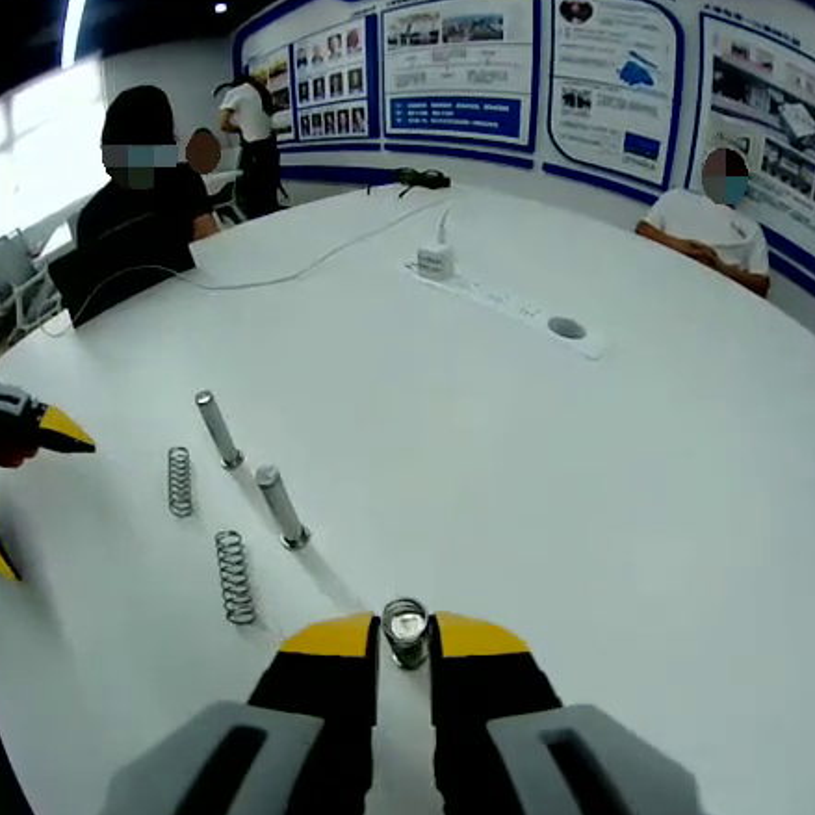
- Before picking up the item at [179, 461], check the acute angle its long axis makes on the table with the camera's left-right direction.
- Approx. 68 deg
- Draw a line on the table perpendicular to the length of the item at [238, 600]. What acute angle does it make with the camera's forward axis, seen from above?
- Approx. 68 deg
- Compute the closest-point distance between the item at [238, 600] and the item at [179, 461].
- Approx. 27 mm
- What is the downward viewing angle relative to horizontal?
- Approx. 42 deg
